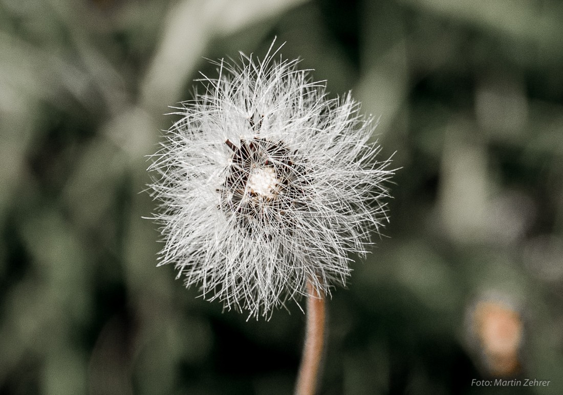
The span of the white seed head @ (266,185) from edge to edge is 3.4 cm.
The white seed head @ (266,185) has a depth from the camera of 9.0 cm.
